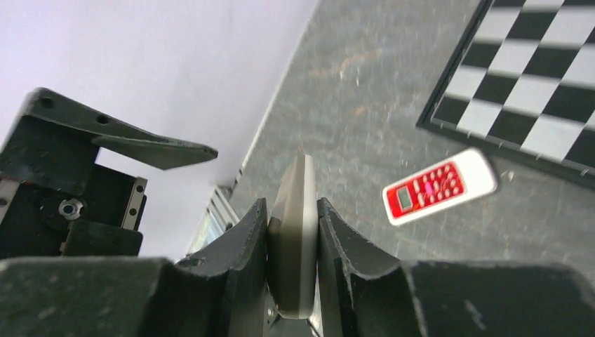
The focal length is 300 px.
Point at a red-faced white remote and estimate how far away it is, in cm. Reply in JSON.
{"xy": [455, 180], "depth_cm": 34.7}
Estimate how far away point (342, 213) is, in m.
0.48
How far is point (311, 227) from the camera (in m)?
0.12
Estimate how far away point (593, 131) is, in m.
0.26
